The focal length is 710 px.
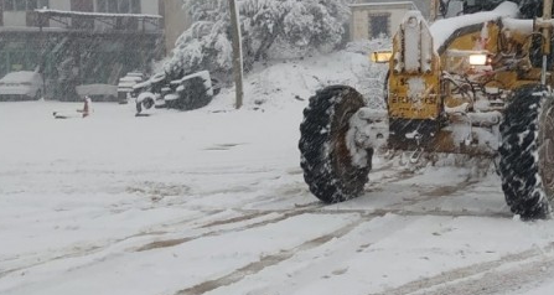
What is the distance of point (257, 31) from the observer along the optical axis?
1057 inches

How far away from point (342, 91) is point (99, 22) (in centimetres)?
3095

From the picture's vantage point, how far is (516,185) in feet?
19.0

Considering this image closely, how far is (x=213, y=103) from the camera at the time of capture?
23677 millimetres

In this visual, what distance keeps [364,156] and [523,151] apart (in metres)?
1.97

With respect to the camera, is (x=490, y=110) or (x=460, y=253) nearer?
(x=460, y=253)

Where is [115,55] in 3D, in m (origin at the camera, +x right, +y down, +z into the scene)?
(-8.09, -4.68, 37.23)

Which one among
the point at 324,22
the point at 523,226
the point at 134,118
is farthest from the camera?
the point at 324,22

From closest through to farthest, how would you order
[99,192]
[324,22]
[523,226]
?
[523,226] < [99,192] < [324,22]

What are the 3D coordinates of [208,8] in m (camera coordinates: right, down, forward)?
(-2.68, -5.55, 28.86)

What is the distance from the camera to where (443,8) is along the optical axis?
834 cm

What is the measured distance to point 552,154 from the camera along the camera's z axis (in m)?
6.37

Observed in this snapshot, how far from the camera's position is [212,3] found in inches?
1121

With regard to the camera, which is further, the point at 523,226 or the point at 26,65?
the point at 26,65

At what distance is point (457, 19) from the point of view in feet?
23.6

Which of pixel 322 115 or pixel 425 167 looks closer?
pixel 322 115

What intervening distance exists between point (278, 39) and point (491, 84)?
804 inches

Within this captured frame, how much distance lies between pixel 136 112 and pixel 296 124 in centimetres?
785

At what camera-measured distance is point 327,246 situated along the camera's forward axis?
5536 millimetres

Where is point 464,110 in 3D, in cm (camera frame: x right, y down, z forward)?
(177, -35, 661)

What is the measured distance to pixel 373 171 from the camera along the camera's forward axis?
30.3 feet

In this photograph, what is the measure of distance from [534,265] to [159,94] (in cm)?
1993

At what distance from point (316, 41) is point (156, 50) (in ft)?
41.0
